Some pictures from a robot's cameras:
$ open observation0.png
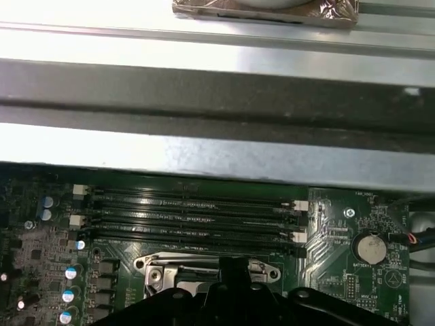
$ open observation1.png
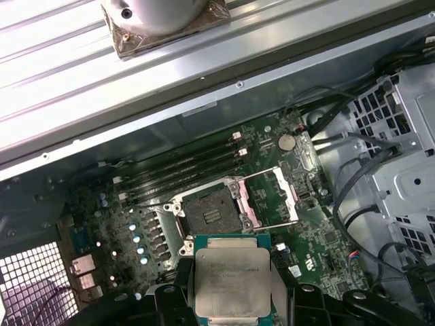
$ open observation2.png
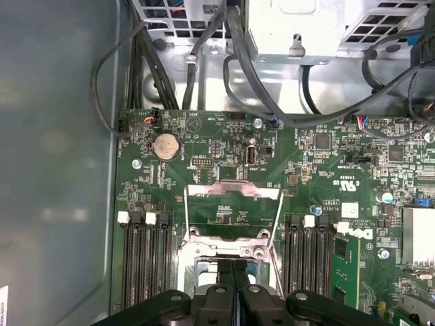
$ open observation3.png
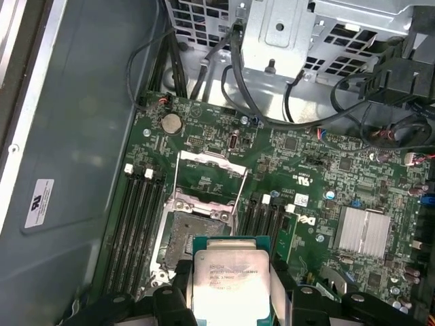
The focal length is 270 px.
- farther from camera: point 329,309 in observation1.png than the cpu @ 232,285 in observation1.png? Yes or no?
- no
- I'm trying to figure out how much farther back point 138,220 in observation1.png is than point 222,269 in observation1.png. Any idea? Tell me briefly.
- Looks like 6.6 in.
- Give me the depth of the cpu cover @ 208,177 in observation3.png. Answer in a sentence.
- Its depth is about 10.8 in.
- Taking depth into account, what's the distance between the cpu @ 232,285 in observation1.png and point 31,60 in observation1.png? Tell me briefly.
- About 15.2 in, straight-line.
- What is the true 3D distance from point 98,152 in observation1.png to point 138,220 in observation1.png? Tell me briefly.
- 4.3 in
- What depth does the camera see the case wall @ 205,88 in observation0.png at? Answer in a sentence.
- The case wall @ 205,88 in observation0.png sits about 1.9 in away.
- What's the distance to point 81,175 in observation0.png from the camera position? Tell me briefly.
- Estimated at 7.6 in.
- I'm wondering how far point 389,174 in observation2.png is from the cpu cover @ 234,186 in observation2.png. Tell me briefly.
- Roughly 4.8 in.
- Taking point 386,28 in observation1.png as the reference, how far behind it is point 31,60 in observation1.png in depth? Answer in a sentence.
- The gap is 7.0 in.
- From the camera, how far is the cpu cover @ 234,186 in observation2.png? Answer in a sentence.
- I'd say 8.1 in.
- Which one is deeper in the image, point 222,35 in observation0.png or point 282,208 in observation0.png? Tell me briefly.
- Farther: point 222,35 in observation0.png
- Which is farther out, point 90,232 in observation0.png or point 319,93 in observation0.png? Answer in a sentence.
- Point 90,232 in observation0.png lies farther out.
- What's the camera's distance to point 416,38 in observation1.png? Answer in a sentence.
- Point 416,38 in observation1.png sits about 9.4 in away.
